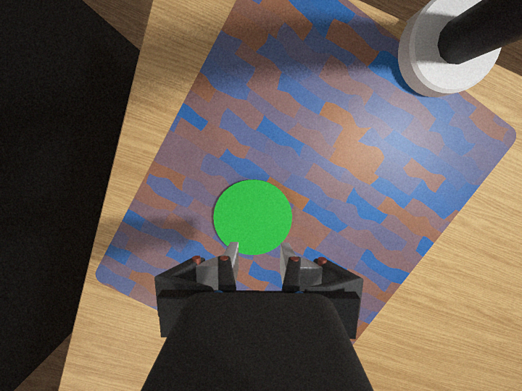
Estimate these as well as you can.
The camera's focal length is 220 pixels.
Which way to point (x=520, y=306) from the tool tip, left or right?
Right, judging by the image.
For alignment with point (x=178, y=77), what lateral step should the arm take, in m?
Close to 0.082 m left.
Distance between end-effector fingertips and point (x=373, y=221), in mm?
173 mm from the fingertips.
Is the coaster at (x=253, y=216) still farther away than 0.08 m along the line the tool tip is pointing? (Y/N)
Y.
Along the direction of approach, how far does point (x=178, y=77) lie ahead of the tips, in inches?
About 4.2 in, forward only.
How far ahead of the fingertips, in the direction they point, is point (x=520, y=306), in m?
Roughly 0.117 m ahead of the tips.
